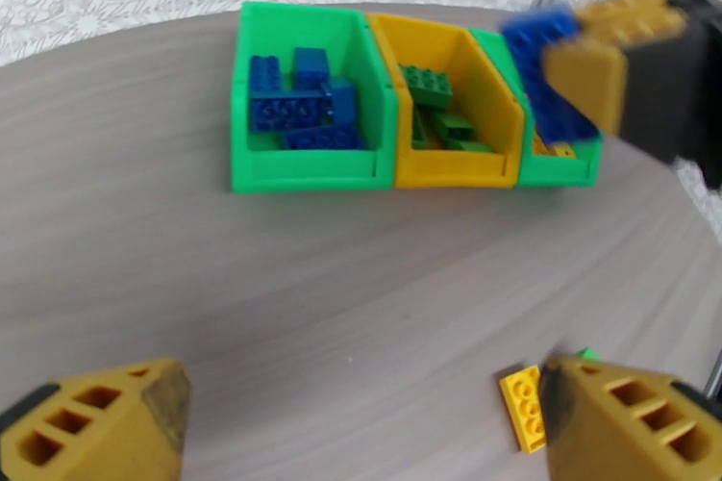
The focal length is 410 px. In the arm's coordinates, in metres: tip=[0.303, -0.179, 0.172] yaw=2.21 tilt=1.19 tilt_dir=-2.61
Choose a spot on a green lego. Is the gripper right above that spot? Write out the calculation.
Green lego: pixel (429, 87)
Spot straight below the gripper: (294, 436)
Error right in the image ≈ 0.095 m
Error up in the image ≈ 0.291 m
Image right, in the arm's axes = (cos(yaw), sin(yaw)) = (cos(2.21), sin(2.21)) = (-0.597, 0.803)
Image up, in the arm's axes = (-sin(yaw), cos(yaw)) = (-0.803, -0.597)
Move = error right · image right + error up · image up = 0.095 · (-0.597, 0.803) + 0.291 · (-0.803, -0.597) = (-0.290, -0.097) m
Target = tip + move = (0.303, -0.179) + (-0.290, -0.097) = (0.013, -0.276) m
Length of the move = √((-0.290)² + (-0.097)²) = 0.306 m
Lined up (within 0.02 m)? 0.306 ≥ 0.02, so no
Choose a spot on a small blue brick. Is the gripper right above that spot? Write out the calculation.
Small blue brick: pixel (311, 66)
Spot straight below the gripper: (294, 436)
Error right in the image ≈ -0.015 m (measured in the arm's xy plane; from this camera angle, the point appears right of the landing spot)
Error up in the image ≈ 0.305 m
Image right, in the arm's axes = (cos(yaw), sin(yaw)) = (cos(2.21), sin(2.21)) = (-0.597, 0.803)
Image up, in the arm's axes = (-sin(yaw), cos(yaw)) = (-0.803, -0.597)
Move = error right · image right + error up · image up = -0.015 · (-0.597, 0.803) + 0.305 · (-0.803, -0.597) = (-0.236, -0.194) m
Target = tip + move = (0.303, -0.179) + (-0.236, -0.194) = (0.067, -0.373) m
Length of the move = √((-0.236)² + (-0.194)²) = 0.306 m
Lined up (within 0.02 m)? 0.306 ≥ 0.02, so no
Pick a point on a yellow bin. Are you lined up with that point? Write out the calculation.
Yellow bin: pixel (408, 42)
Spot straight below the gripper: (294, 436)
Error right in the image ≈ 0.078 m
Error up in the image ≈ 0.352 m
Image right, in the arm's axes = (cos(yaw), sin(yaw)) = (cos(2.21), sin(2.21)) = (-0.597, 0.803)
Image up, in the arm's axes = (-sin(yaw), cos(yaw)) = (-0.803, -0.597)
Move = error right · image right + error up · image up = 0.078 · (-0.597, 0.803) + 0.352 · (-0.803, -0.597) = (-0.329, -0.148) m
Target = tip + move = (0.303, -0.179) + (-0.329, -0.148) = (-0.026, -0.327) m
Length of the move = √((-0.329)² + (-0.148)²) = 0.361 m
Lined up (within 0.02 m)? 0.361 ≥ 0.02, so no
